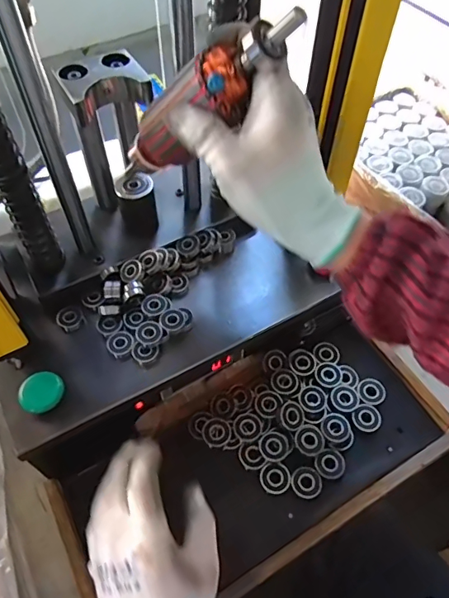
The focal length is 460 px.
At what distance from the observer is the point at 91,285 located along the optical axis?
47.9 centimetres

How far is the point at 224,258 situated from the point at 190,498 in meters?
0.259

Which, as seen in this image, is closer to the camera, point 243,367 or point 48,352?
point 48,352

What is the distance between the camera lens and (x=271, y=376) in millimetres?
531

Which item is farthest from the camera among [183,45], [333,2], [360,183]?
[360,183]

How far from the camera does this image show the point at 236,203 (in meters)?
0.314

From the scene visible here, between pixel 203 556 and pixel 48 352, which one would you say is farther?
pixel 48 352

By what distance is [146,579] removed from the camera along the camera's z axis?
1.047 ft

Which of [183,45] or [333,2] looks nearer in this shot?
[333,2]

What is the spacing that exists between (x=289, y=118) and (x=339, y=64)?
9.8 centimetres

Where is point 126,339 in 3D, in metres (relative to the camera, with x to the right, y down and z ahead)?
(-0.094, 0.039, 0.445)

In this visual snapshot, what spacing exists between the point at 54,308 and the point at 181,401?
0.171 meters

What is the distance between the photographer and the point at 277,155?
0.295 metres

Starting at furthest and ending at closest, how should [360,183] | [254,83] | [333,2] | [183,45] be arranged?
[360,183]
[183,45]
[333,2]
[254,83]

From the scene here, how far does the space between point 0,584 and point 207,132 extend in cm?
36.8

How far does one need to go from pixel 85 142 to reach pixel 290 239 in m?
0.253

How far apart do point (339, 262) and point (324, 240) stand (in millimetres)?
20

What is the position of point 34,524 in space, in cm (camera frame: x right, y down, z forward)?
(-18.9, 22.4, 45.4)

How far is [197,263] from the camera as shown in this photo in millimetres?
505

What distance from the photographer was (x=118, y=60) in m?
0.420

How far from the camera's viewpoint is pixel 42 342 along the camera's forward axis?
453 millimetres

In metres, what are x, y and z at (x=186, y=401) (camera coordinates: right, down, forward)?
(-0.043, 0.116, 0.521)

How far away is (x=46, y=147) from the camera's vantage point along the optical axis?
1.250 ft
